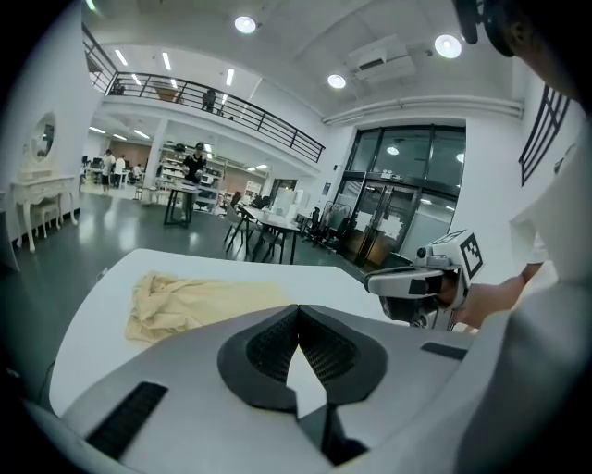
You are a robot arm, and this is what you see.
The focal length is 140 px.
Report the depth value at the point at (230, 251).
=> about 2.23 metres
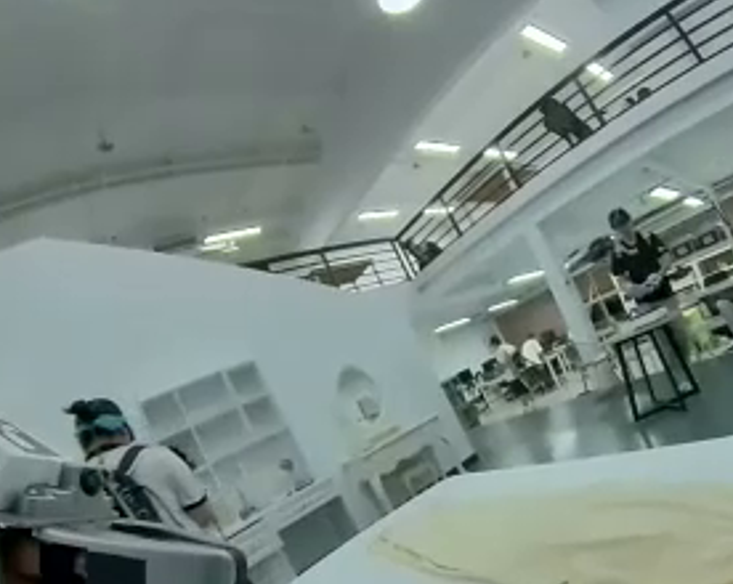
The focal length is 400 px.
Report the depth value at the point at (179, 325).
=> about 3.37 metres
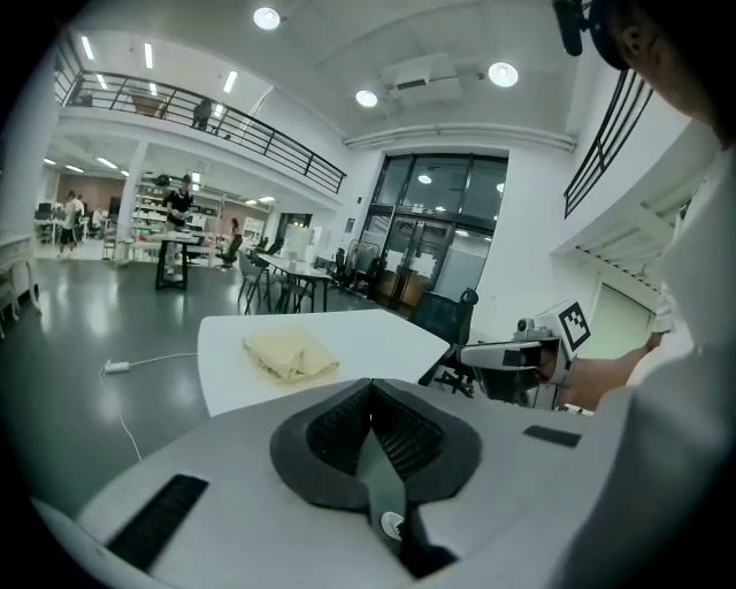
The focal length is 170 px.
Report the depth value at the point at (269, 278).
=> about 2.28 metres
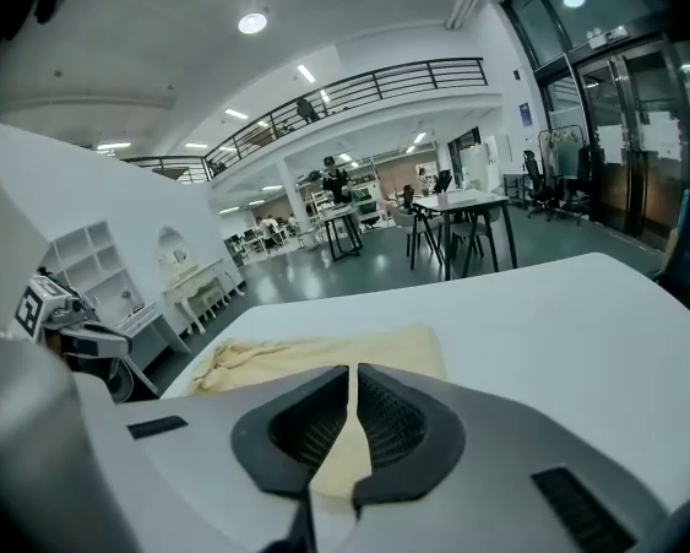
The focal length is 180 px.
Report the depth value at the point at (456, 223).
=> about 1.71 metres
